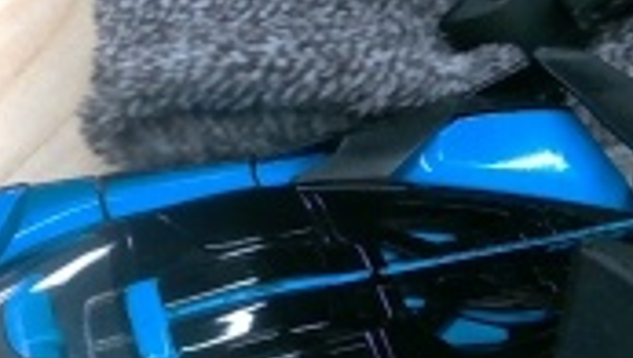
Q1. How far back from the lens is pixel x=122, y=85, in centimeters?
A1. 12.2cm

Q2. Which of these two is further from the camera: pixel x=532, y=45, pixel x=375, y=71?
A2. pixel x=532, y=45

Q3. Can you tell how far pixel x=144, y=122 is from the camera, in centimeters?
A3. 12.5cm

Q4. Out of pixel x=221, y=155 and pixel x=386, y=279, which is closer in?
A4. pixel x=386, y=279

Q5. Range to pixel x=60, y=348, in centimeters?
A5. 9.5cm

